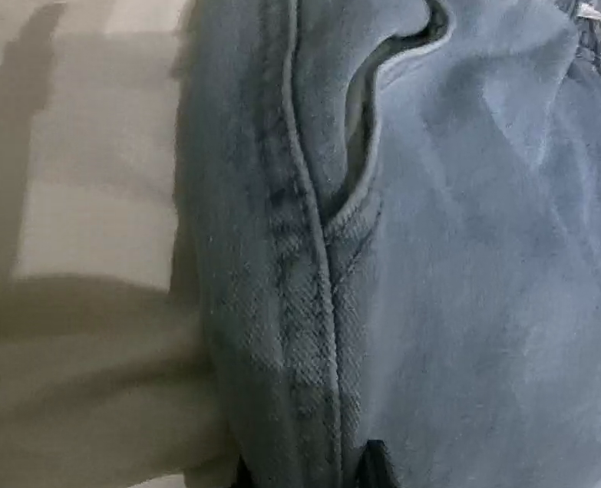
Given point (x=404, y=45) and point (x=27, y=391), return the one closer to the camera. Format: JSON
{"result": "point (x=27, y=391)"}
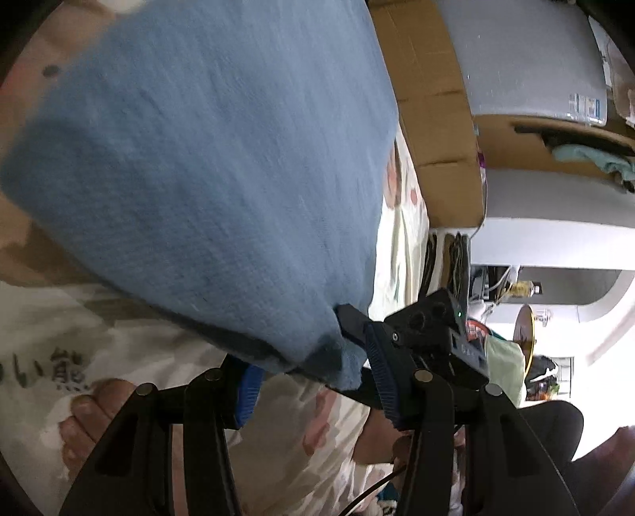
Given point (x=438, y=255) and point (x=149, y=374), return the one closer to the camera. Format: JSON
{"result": "point (x=149, y=374)"}
